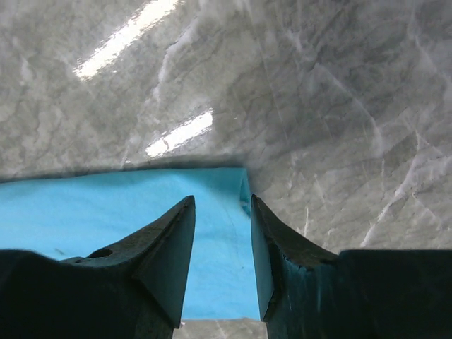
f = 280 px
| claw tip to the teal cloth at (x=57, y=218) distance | 15.2cm |
